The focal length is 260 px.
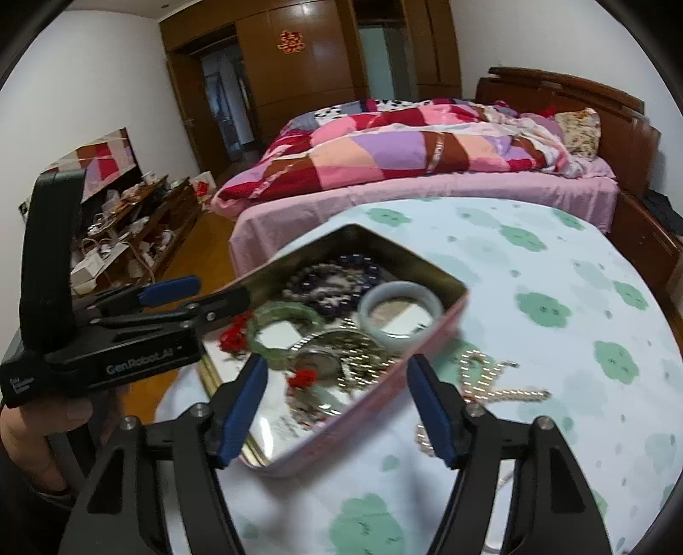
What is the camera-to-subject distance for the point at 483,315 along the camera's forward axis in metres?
0.213

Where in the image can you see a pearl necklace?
(491, 376)

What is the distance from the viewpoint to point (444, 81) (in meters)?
2.247

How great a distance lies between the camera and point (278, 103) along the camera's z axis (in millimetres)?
2470

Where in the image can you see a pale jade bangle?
(399, 305)

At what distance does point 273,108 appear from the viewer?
98.69 inches

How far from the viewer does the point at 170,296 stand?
0.187m

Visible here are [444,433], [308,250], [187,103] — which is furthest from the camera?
[187,103]

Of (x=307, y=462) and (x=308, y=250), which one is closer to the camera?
(x=307, y=462)

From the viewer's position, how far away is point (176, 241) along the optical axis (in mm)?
1755

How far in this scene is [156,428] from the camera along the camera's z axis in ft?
0.214

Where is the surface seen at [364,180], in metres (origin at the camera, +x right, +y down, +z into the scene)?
(0.102, -0.361, 0.797)

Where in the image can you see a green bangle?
(283, 315)

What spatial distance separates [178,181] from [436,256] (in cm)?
227.1

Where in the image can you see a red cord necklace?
[233,335]

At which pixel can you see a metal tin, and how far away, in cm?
[448, 318], 16.8 cm

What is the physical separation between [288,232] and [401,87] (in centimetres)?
328.1

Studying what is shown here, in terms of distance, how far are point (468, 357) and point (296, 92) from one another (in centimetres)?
328.5

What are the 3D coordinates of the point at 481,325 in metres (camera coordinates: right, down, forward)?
(0.133, 0.030, 0.206)

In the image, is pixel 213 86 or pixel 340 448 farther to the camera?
pixel 213 86

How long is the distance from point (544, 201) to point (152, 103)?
3298mm

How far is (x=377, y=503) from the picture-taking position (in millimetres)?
123

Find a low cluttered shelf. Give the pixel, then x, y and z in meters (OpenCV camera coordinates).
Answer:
(128, 231), at (-1.282, -0.379, 1.239)
